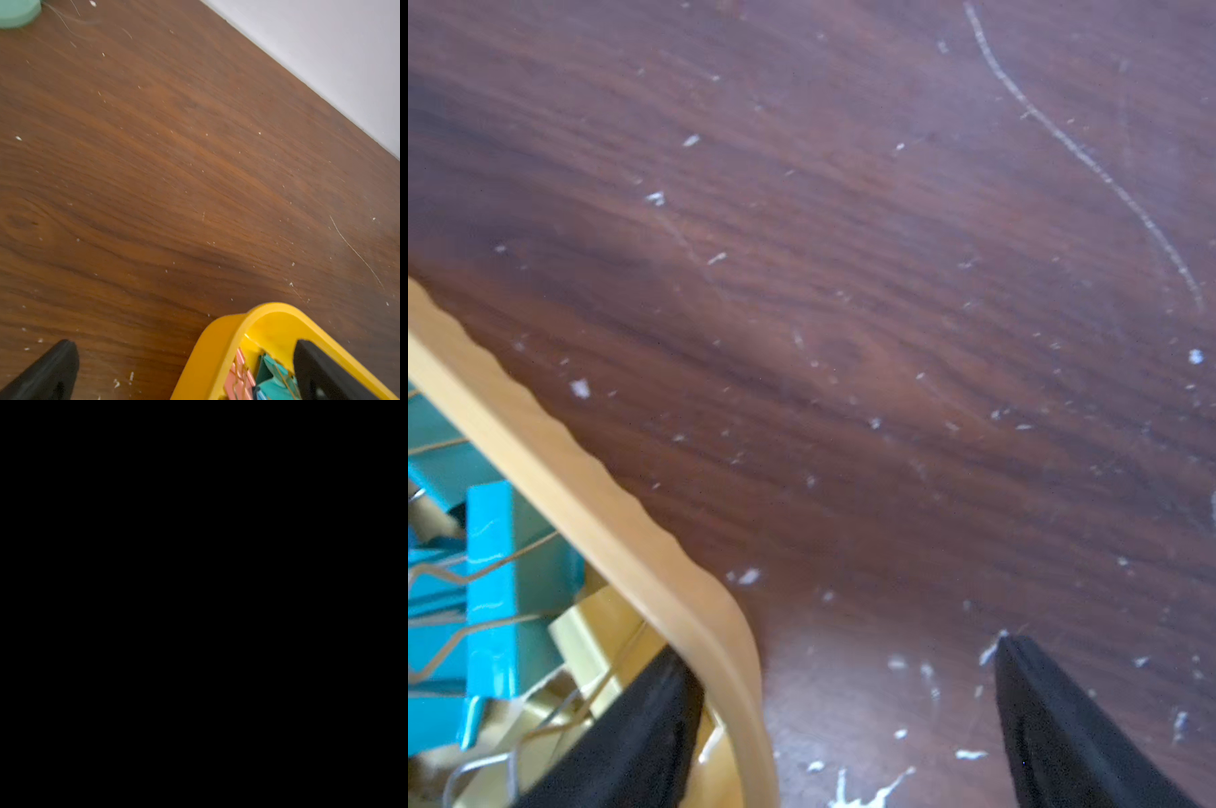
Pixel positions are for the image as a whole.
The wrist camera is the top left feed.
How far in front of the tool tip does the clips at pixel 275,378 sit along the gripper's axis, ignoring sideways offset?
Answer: ~2.3 inches
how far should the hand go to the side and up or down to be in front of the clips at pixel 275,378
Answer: right by 3.3 inches / down by 5.0 inches
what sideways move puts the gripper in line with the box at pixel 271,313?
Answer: right by 2.6 inches
